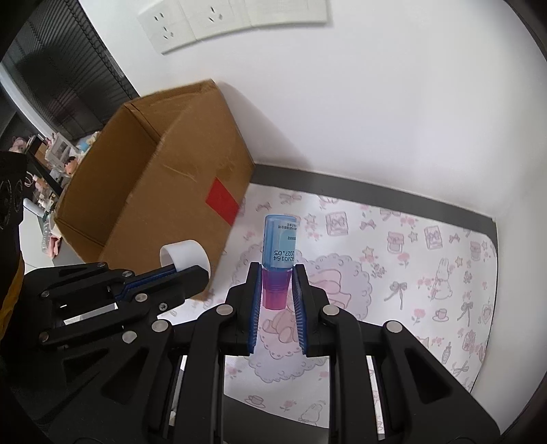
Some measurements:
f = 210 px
From the camera's viewpoint, would 'go left of the small white cap located at (185,255)' be a good hint for finding the small bottle located at (280,229)? Answer in JSON. Answer: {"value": "no"}
Reading the objects left to right like words in a sentence, does the small bottle located at (280,229) come before or after the small white cap located at (185,255)? Answer in JSON. Answer: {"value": "after"}
Were the cardboard box located at (166,173) exchanged with an item placed at the very middle of the picture, in which direction, left or right, would the item be carried? Answer in JSON. Answer: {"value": "left"}
